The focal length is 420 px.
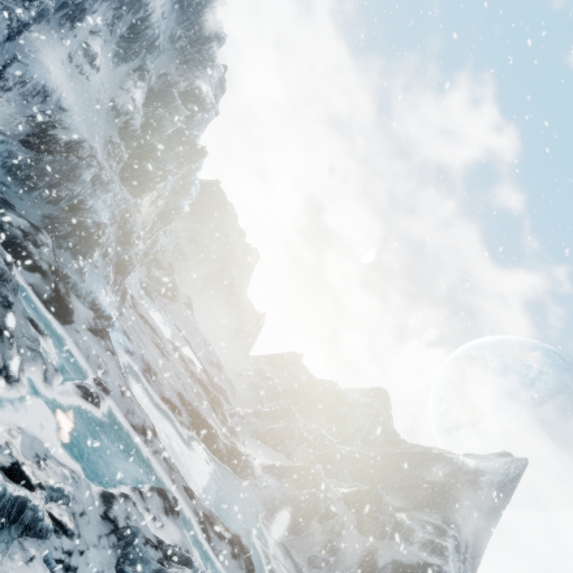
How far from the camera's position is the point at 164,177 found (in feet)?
134

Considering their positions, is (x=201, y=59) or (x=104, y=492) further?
(x=201, y=59)

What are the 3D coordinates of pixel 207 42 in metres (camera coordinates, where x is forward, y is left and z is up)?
(48.05, 8.58, 26.98)

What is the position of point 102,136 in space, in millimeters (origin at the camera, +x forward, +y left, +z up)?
(34244, 14353, 11720)

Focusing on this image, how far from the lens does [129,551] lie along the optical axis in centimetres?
1053

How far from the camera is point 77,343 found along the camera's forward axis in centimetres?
1820

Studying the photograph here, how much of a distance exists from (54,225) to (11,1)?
40.3 feet

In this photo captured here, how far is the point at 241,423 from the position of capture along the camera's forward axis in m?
50.8

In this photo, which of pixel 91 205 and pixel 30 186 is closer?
pixel 30 186

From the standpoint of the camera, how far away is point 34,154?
23708mm

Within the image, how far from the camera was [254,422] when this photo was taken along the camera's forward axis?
52345mm

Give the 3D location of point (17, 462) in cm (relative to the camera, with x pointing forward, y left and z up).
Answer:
(885, 553, -367)

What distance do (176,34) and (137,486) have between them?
147 feet

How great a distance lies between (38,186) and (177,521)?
18.4m

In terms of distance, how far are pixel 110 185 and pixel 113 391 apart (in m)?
14.0

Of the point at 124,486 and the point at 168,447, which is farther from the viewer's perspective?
the point at 168,447

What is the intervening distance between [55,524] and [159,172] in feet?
117

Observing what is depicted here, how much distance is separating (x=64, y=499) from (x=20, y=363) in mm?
4466

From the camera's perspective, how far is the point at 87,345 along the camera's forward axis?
18.8m

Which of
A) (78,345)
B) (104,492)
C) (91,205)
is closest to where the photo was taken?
(104,492)

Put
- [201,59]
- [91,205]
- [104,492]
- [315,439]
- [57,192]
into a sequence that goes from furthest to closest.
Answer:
1. [315,439]
2. [201,59]
3. [91,205]
4. [57,192]
5. [104,492]

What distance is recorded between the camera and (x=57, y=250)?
22590mm

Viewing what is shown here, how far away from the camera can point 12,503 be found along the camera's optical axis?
25.8 ft
